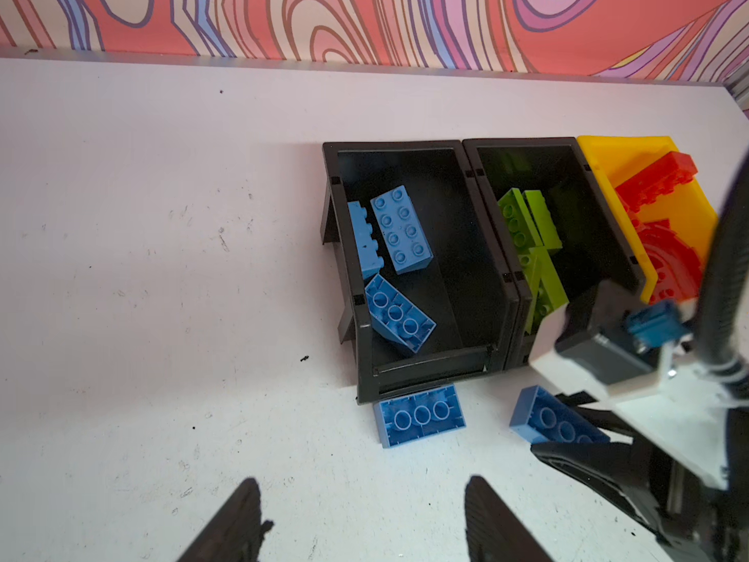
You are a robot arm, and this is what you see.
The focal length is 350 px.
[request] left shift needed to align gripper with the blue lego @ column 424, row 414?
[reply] no
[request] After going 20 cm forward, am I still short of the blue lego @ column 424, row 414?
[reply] no
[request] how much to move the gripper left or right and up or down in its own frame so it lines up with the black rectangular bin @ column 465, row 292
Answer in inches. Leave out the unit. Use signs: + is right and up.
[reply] (3.5, -1.4)
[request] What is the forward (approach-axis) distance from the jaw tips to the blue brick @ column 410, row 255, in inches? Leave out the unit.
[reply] 8.4
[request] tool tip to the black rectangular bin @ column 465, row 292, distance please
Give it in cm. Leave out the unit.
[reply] 22.6
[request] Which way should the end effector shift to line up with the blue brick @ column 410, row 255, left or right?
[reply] right
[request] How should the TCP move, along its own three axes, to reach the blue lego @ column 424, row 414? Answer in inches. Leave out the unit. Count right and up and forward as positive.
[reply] (1.9, -4.0, 5.5)
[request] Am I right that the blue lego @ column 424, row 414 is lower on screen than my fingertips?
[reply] no
